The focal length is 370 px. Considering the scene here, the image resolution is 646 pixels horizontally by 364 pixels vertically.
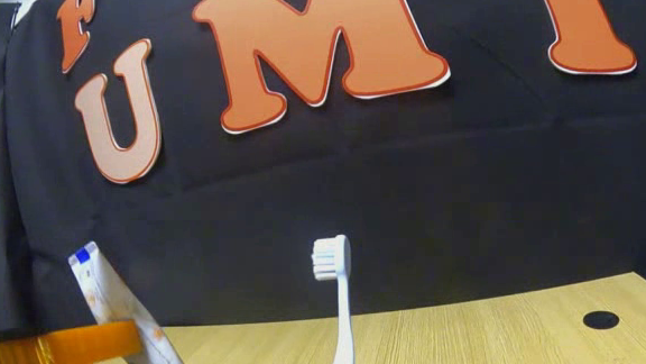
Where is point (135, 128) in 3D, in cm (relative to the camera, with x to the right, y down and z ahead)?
(-37.8, -14.3, 65.7)

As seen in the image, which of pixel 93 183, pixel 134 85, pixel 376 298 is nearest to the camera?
pixel 376 298

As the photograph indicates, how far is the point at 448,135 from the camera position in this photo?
473 mm

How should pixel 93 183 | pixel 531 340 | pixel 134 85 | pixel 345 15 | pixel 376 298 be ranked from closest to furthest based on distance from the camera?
pixel 531 340 < pixel 345 15 < pixel 376 298 < pixel 134 85 < pixel 93 183

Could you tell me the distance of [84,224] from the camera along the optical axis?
0.769 m

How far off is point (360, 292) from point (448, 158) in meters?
0.283

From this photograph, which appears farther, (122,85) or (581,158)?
(122,85)

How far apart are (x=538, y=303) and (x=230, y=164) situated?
0.549 m

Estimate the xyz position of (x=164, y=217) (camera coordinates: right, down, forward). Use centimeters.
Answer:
(-32.0, 6.8, 67.0)

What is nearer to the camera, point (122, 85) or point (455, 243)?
point (455, 243)

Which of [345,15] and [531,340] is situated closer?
[531,340]

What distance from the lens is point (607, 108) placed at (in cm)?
38.2

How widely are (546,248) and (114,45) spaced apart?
93.4cm

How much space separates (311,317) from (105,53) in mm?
788

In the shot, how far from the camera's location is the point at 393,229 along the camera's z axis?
52.5 centimetres

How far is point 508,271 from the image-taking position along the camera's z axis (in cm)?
47.6

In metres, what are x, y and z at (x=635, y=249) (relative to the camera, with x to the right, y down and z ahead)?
(0.496, 0.083, 0.397)

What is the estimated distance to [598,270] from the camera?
0.426 metres

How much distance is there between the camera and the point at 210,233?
0.637m

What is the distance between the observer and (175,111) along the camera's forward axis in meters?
0.613

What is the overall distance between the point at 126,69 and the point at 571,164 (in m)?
0.821

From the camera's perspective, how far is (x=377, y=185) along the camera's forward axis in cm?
52.1

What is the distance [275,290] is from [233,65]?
1.480 ft
